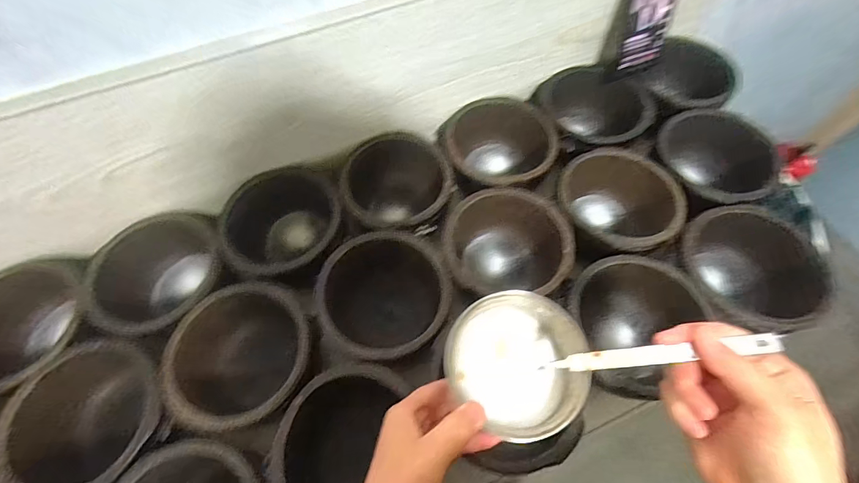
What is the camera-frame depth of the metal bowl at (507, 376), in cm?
30.3
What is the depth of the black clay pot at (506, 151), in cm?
53.2
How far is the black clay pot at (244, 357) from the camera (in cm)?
42.3
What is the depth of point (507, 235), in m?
0.424
